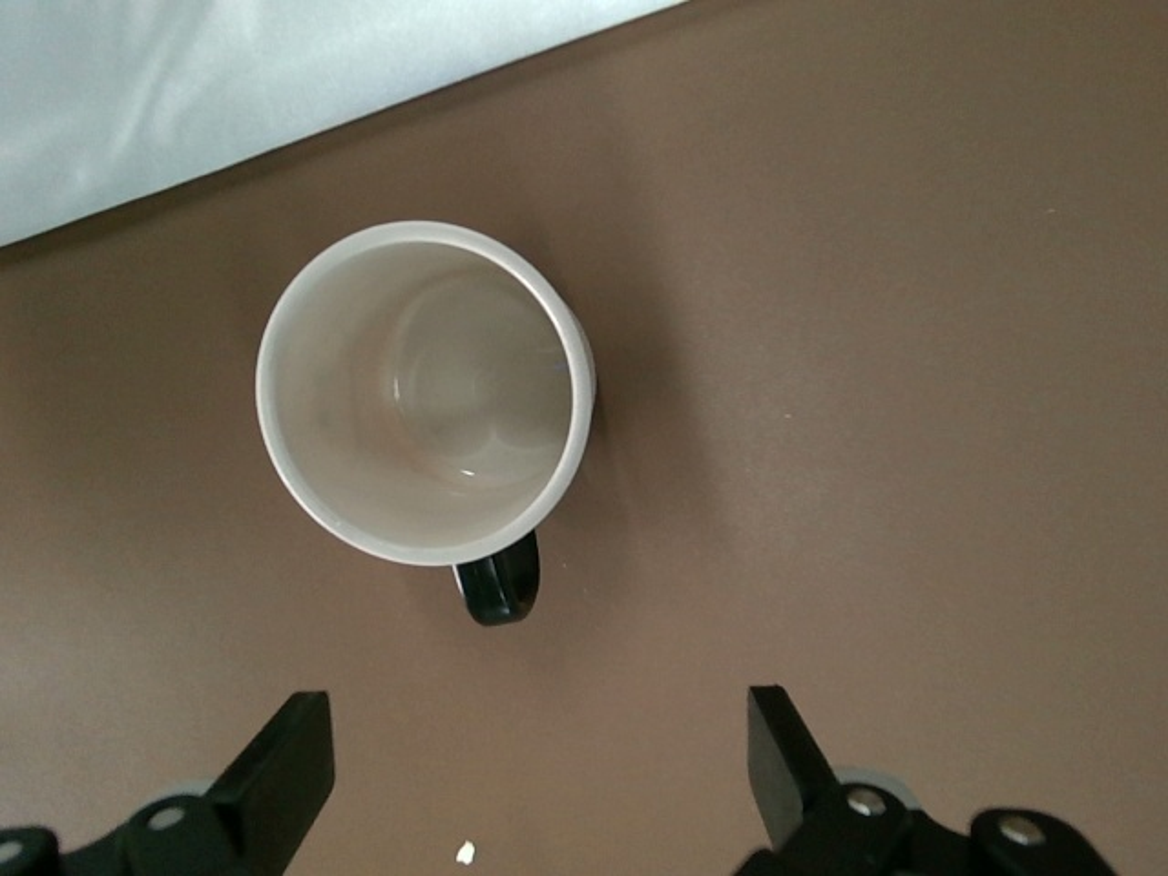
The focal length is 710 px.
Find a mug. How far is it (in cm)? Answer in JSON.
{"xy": [424, 391], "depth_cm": 28.4}
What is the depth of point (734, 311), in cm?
27.2
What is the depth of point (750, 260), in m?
0.27
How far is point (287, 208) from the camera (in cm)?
27.9
